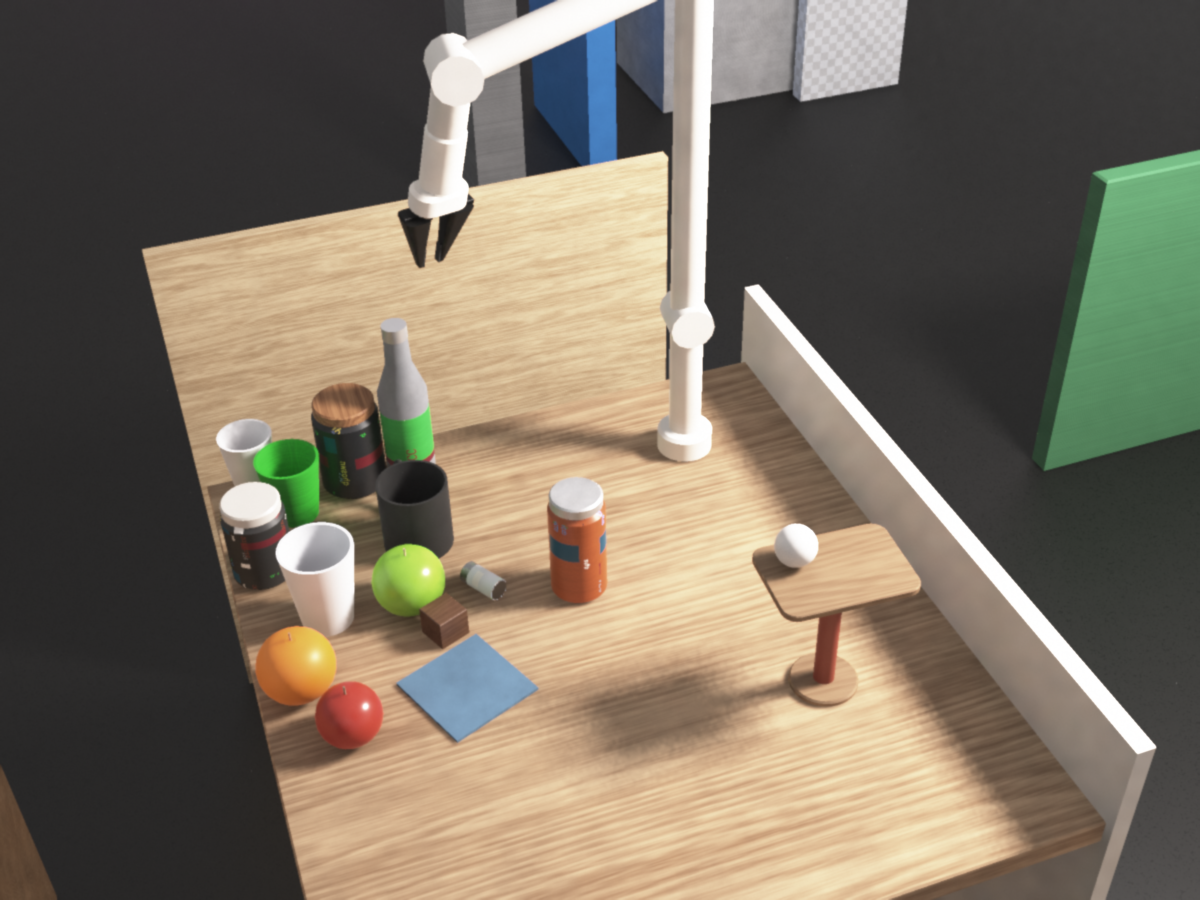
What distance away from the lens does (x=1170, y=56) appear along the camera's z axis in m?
4.46

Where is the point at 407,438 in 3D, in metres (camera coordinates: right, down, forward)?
(-0.232, -0.014, 1.739)

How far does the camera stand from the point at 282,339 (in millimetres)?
2118

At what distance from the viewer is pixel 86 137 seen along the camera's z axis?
13.685 ft

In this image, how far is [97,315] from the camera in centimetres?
342.5

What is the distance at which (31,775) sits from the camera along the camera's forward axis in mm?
2346

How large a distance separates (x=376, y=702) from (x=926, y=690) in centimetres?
57.4

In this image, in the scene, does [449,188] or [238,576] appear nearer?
[449,188]

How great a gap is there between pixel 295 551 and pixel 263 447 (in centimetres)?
19.4

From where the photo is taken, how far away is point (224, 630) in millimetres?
2596

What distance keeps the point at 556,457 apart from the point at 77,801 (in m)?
1.06

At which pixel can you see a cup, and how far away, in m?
(323, 589), 1.549 m

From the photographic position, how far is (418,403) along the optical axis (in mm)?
1718

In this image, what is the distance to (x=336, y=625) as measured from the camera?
5.237 feet

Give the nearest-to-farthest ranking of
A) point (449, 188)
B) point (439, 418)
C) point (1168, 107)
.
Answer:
point (449, 188)
point (439, 418)
point (1168, 107)

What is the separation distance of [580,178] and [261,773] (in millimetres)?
1080

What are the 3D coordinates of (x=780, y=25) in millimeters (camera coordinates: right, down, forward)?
(522, -1227, 4179)
